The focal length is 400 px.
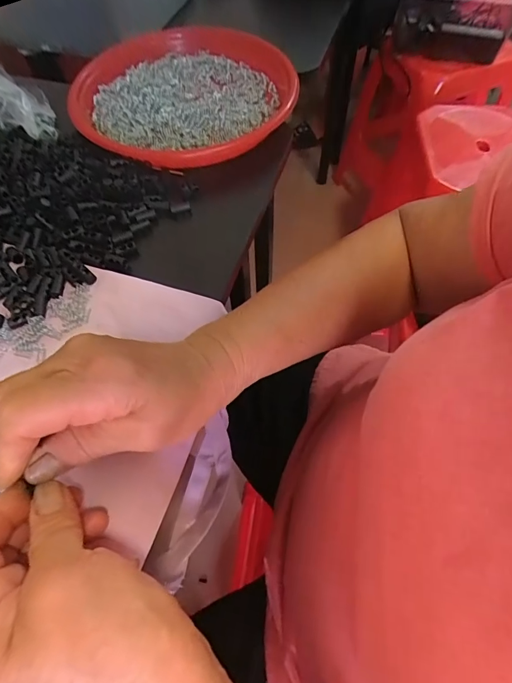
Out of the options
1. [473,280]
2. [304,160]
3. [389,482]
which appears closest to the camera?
[389,482]

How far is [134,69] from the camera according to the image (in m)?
0.458

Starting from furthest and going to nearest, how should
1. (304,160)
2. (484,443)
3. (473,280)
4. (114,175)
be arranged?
1. (304,160)
2. (114,175)
3. (473,280)
4. (484,443)

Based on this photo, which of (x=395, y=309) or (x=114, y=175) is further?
(x=114, y=175)

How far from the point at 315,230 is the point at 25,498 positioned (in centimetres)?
160.1

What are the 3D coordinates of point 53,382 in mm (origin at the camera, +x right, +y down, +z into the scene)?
(-91, 18, 180)

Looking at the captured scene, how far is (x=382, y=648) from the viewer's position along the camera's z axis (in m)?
0.177

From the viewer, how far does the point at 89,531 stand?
0.212 m

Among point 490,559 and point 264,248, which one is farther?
point 264,248

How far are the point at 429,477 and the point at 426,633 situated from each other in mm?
61

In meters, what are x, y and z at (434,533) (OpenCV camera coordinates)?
(0.078, 0.084, 0.176)

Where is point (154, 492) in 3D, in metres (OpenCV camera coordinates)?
(-0.065, 0.097, 0.258)

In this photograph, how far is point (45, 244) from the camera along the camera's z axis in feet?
1.101

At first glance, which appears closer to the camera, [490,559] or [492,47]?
[490,559]

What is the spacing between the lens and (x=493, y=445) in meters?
0.173

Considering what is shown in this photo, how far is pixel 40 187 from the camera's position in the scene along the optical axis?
352 millimetres

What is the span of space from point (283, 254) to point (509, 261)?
1532mm

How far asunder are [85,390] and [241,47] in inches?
18.30

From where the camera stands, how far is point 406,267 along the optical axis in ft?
0.990

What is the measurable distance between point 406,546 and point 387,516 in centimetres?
1.8

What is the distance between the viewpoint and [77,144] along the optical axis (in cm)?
39.5

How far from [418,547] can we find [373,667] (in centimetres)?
5.8

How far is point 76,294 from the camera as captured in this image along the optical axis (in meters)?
0.317
